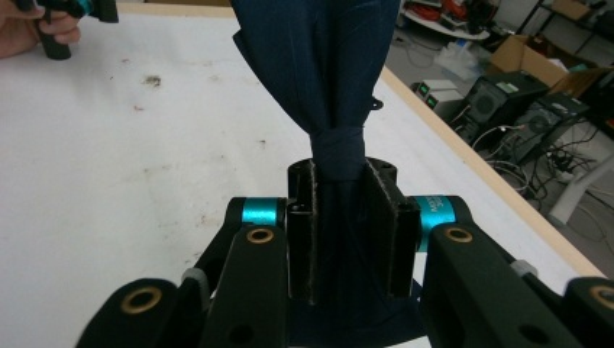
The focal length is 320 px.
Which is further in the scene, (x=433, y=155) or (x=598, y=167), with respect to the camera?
(x=598, y=167)

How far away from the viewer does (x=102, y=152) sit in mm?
285

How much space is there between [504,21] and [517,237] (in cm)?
333.2

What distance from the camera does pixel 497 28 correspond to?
279.5cm

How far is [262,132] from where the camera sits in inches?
13.95

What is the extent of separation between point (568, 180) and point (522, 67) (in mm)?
990

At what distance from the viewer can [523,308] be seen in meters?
0.05

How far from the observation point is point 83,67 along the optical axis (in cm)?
36.0

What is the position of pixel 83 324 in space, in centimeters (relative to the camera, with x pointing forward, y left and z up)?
(19.6, 14.0, -9.4)

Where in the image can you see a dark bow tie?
(319, 65)

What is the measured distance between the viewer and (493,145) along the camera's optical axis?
1.61 m

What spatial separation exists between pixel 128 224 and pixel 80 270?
4.4 cm

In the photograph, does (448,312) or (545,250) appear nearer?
(448,312)

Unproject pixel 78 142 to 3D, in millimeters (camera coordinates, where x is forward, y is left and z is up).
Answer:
(288, 210, 28)

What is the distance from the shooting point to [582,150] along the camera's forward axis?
6.005ft

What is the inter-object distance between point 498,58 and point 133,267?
275.1cm

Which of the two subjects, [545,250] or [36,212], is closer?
[36,212]

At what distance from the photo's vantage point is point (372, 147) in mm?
383
